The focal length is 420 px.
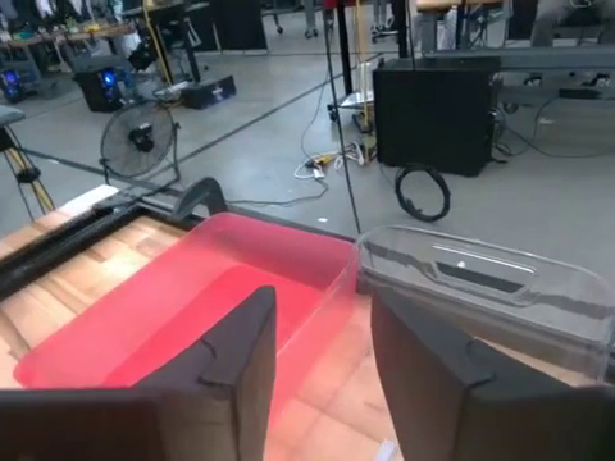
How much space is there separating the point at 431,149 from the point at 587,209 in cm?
79.6

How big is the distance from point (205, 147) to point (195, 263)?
297.3 centimetres

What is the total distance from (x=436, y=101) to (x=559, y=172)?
0.751 m

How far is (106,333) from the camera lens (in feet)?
1.237

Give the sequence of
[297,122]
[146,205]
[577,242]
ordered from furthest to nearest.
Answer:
[297,122]
[577,242]
[146,205]

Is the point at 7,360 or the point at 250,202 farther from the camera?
the point at 250,202

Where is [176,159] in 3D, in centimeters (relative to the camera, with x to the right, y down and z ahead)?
(-99.0, -53.4, 307.1)

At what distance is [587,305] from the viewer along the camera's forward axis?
0.951ft

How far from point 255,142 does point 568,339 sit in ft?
9.907

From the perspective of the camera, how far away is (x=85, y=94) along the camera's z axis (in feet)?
14.552

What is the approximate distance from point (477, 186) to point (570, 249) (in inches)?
23.99

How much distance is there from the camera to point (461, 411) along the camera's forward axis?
0.063 meters

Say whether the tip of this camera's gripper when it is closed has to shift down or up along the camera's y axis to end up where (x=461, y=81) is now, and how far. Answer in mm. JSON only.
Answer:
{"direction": "up", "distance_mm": 751}

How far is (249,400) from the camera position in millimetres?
66

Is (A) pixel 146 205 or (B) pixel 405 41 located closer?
(A) pixel 146 205

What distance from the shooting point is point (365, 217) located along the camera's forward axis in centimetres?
213.6

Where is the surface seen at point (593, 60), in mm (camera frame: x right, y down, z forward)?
(1450, -862, 2163)

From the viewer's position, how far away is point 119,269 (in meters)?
0.525

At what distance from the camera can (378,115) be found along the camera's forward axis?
2374mm

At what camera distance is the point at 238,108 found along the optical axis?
4.003 meters

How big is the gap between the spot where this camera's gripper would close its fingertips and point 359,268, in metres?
0.284

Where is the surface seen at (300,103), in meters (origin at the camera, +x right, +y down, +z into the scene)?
(-0.071, -1.177, 3.837)

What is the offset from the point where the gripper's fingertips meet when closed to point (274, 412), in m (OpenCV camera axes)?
(-0.031, 0.121, 0.206)

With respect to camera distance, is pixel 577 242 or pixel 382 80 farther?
pixel 382 80

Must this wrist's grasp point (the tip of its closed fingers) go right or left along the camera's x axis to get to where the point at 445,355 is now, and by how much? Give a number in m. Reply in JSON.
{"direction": "right", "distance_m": 0.017}

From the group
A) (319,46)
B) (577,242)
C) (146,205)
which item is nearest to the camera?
(146,205)

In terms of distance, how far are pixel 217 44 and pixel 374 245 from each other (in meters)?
5.698
